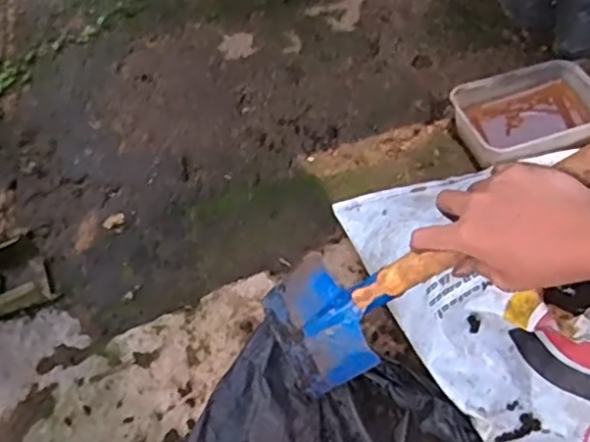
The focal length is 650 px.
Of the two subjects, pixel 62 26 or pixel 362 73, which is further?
pixel 62 26

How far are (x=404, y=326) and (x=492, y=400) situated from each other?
0.109 meters

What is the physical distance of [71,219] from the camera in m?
0.832

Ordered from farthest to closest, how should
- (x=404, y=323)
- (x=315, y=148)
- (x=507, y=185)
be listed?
(x=315, y=148) → (x=404, y=323) → (x=507, y=185)

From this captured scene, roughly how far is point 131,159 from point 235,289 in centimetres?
27.7

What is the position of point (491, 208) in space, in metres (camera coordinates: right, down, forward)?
(0.129, -0.008, 0.425)

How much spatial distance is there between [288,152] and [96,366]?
0.361 m

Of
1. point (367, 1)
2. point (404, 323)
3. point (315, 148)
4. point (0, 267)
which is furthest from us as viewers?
point (367, 1)

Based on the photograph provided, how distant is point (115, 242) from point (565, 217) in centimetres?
55.7

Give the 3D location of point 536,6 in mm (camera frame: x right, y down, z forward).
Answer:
(338, -301, 902)

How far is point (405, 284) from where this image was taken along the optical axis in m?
0.510

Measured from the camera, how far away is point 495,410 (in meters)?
0.600

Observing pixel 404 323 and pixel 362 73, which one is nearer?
pixel 404 323

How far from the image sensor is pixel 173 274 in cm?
76.3

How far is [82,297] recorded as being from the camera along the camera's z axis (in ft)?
2.464

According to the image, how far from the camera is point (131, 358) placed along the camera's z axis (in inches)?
26.96

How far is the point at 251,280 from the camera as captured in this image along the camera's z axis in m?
0.728

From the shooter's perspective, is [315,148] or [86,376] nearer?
[86,376]

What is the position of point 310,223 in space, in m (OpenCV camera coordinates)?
(0.018, 0.003, 0.762)

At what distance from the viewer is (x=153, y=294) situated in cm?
74.8

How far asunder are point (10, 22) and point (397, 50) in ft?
2.122

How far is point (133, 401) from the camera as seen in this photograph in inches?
26.12

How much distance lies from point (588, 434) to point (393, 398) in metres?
0.174
